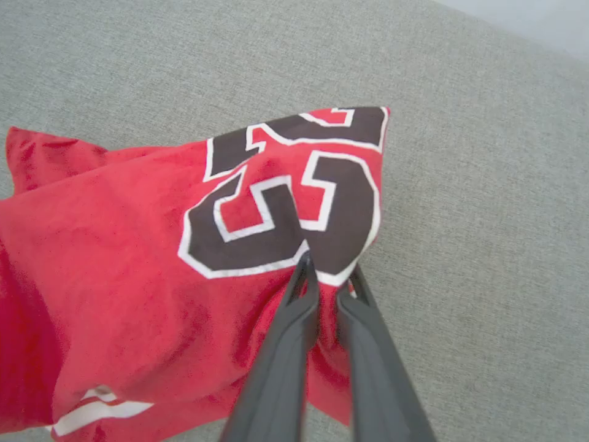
more remote of pixel (91, 238) and pixel (42, 94) = pixel (42, 94)
lens-to-pixel (246, 227) distance (m) = 0.110
dist pixel (496, 207) to pixel (91, 238) (m) = 0.248
distance pixel (42, 94) to pixel (138, 295) (m) = 0.188
